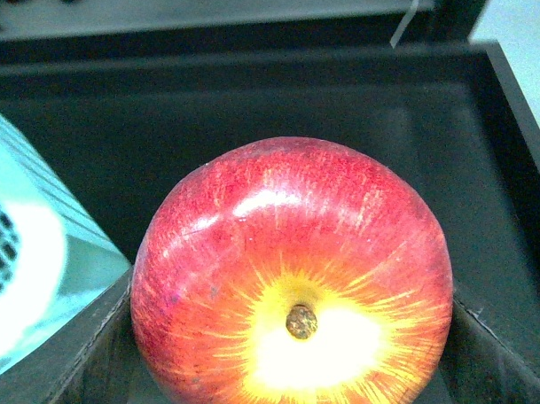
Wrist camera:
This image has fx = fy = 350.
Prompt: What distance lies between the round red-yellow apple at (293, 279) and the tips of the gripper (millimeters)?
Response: 35 mm

